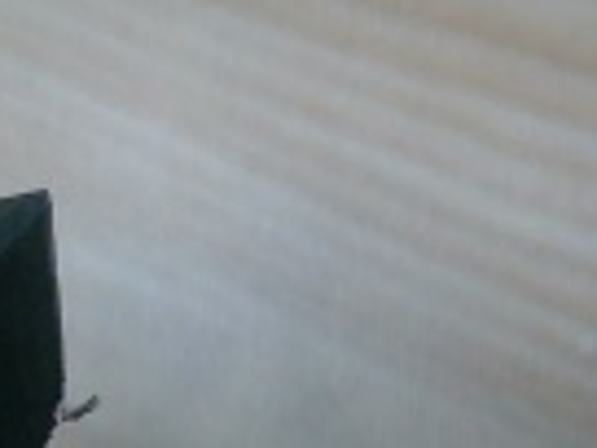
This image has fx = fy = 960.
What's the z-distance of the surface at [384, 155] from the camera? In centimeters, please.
15.4 centimeters or so.

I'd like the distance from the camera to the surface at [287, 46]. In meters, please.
I'd estimate 0.170 meters.

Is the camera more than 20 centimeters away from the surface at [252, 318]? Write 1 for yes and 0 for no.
0

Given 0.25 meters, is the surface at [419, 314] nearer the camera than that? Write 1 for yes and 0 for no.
1

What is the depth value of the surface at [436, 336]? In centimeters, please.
That's 13.5 centimeters.

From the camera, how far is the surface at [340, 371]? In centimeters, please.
I'd say 13.2 centimeters.

